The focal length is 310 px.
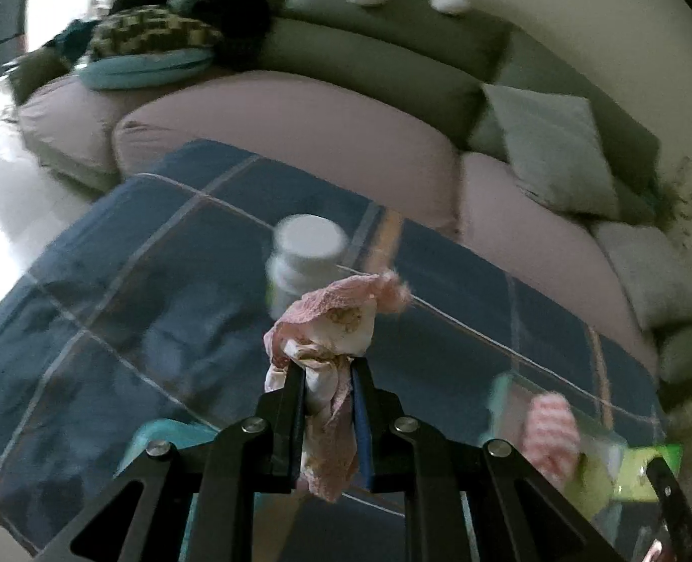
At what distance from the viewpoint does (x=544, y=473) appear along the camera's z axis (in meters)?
0.204

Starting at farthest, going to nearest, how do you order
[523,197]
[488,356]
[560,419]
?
1. [523,197]
2. [488,356]
3. [560,419]

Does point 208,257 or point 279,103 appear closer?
point 208,257

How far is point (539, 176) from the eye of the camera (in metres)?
0.653

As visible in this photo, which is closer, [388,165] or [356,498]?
[356,498]

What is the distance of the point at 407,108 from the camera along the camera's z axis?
2.696 feet

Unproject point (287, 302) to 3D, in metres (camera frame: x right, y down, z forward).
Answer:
(-0.049, 0.018, 0.254)

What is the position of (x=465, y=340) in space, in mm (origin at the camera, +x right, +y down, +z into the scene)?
(136, 67, 328)

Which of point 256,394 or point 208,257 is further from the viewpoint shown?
point 208,257

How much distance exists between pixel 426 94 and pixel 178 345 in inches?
36.32

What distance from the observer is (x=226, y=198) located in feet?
1.170

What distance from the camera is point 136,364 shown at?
0.213 m

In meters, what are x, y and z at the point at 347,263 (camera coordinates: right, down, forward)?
(0.002, -0.020, 0.353)

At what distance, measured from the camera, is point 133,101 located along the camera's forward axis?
55.3 centimetres

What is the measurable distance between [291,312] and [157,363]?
187 millimetres

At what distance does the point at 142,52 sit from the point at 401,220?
81.9 cm

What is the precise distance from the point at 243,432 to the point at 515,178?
885 mm

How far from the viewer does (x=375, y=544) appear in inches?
7.05

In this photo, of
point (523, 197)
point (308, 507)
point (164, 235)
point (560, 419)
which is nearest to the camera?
point (308, 507)

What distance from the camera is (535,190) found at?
0.663 metres

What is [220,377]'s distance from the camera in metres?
0.234

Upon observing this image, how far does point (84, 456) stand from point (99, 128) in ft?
2.511

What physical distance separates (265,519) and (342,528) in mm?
60
